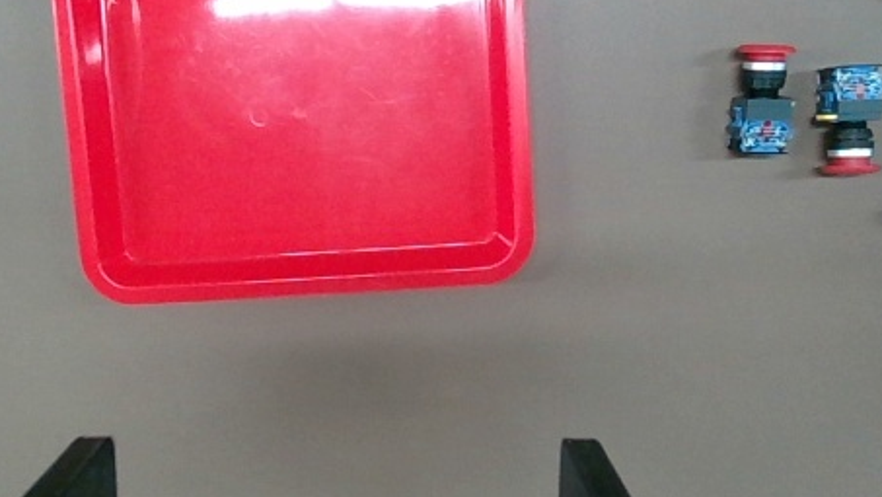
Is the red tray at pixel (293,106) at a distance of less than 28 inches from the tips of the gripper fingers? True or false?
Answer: True.
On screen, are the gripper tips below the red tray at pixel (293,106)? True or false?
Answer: True.
